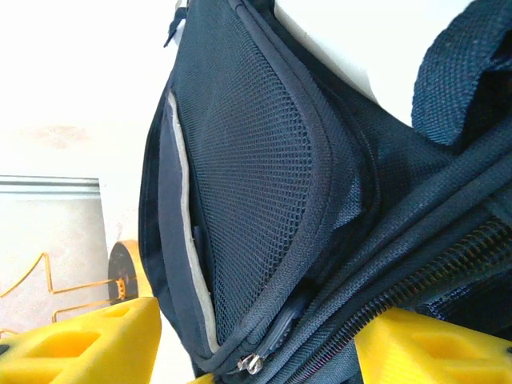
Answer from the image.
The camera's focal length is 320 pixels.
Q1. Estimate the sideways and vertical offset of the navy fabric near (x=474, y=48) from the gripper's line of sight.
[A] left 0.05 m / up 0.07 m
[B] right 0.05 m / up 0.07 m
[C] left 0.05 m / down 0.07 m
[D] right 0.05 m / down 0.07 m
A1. B

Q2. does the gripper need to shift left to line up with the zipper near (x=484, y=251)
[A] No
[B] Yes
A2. A

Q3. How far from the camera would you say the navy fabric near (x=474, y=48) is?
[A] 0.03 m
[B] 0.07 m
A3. B

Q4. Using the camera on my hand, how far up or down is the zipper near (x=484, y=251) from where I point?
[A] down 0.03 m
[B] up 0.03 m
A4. B

